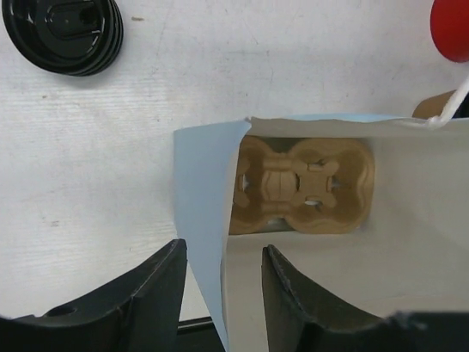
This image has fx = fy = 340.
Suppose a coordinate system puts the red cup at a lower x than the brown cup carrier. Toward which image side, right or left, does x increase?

left

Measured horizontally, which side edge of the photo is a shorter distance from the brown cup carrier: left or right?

right

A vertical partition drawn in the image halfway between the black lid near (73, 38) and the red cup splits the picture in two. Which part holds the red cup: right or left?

right

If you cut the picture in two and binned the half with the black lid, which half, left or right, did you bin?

left

